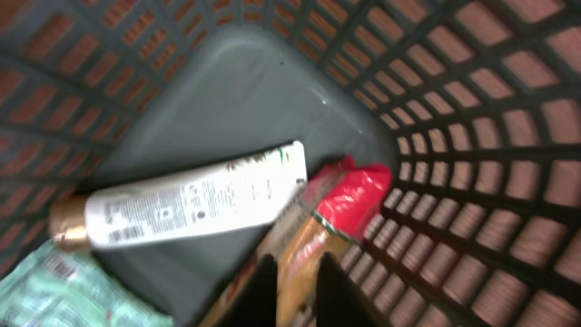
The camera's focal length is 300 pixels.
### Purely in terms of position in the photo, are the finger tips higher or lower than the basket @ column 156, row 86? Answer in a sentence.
The finger tips are lower in the photo.

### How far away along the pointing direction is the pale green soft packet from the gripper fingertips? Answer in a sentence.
In the pointing direction, the distance still to close between the jaws and the pale green soft packet is 100 mm.

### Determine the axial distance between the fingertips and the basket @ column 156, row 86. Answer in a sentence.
Projected onto the approach axis, the distance from the fingertips to the basket comes to 182 mm.

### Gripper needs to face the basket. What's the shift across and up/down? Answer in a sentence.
In the plane normal to the approach direction, the tool must move to align with the basket by 115 mm to the left and 22 mm up.

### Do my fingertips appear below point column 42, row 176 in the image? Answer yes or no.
Yes.

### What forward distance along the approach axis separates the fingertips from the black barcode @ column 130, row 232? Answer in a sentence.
The fingertips would draw level with the black barcode @ column 130, row 232 after a forward move of 117 mm.

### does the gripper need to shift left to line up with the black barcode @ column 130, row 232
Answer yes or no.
Yes

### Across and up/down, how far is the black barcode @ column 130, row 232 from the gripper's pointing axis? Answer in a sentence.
The in-plane displacement from the gripper axis to the black barcode @ column 130, row 232 amounts to 130 mm to the left and 82 mm down.

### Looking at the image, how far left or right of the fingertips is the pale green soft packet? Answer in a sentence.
Relative to the jaws, the side-to-side position of the pale green soft packet is 193 mm to the left.

